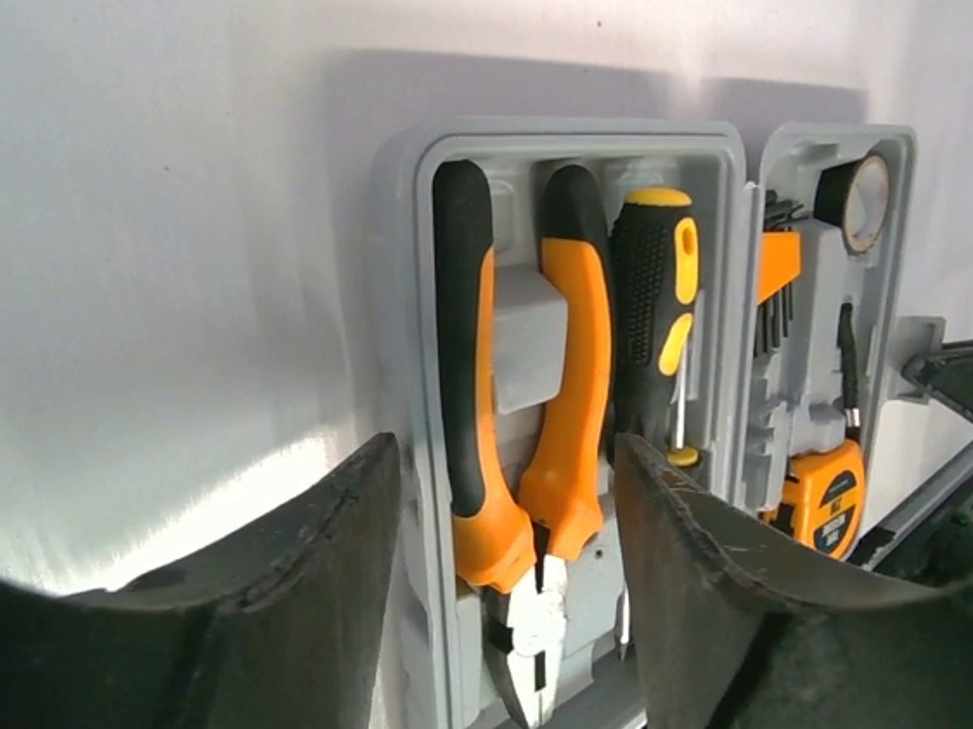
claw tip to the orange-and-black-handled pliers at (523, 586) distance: 52 mm
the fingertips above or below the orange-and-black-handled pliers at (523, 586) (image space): above
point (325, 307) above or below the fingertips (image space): above
